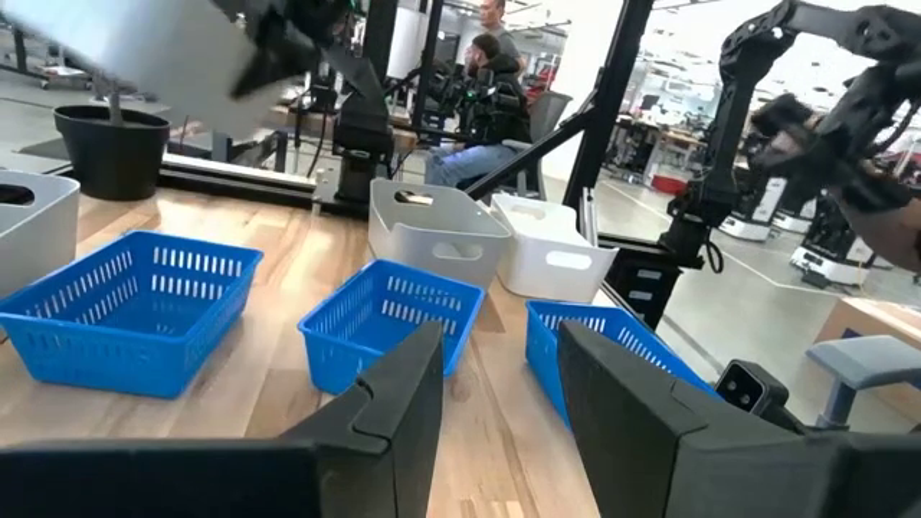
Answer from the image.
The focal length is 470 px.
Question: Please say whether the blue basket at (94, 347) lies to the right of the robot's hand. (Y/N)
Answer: N.

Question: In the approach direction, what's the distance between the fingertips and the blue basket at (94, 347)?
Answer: 0.151 meters.

